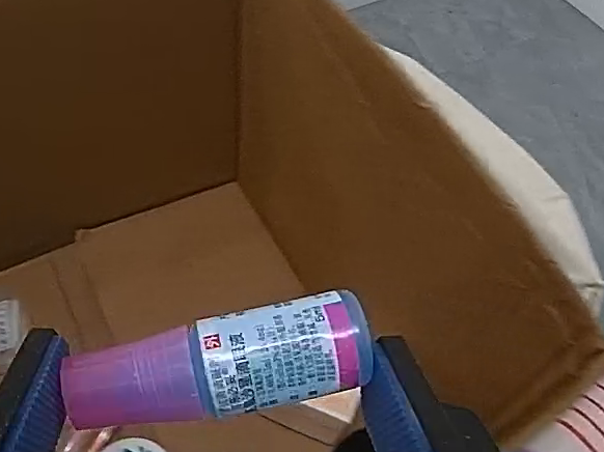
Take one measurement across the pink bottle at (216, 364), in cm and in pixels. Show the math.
Physical size ≈ 1.8 cm
Edge pixels: (206, 320), (228, 416)
Size in pixels = √((228 - 206)² + (416 - 320)²) = 98 px
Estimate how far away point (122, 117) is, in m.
0.384
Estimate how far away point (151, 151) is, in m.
0.417
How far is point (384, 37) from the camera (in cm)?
125.6
